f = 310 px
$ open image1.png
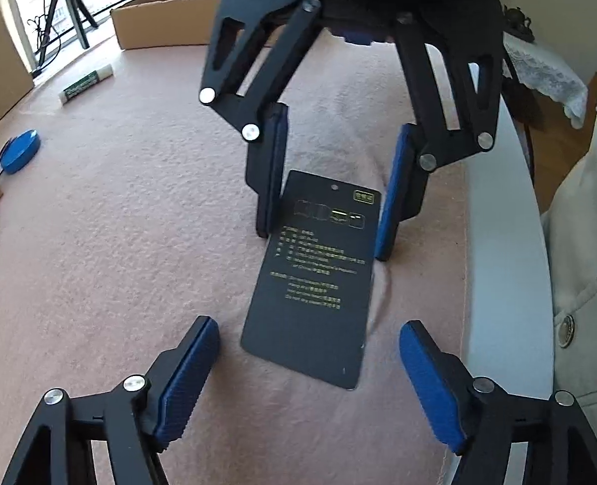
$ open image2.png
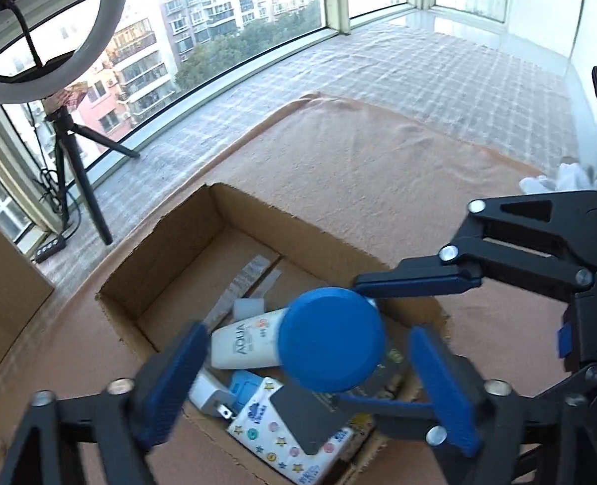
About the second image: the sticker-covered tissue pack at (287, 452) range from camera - 6.6 inches
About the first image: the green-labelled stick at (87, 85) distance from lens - 9.7 inches
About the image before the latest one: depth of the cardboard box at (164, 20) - 10.2 inches
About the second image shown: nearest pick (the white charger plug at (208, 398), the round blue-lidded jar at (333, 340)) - the round blue-lidded jar
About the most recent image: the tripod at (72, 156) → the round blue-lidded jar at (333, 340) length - 15.7 inches
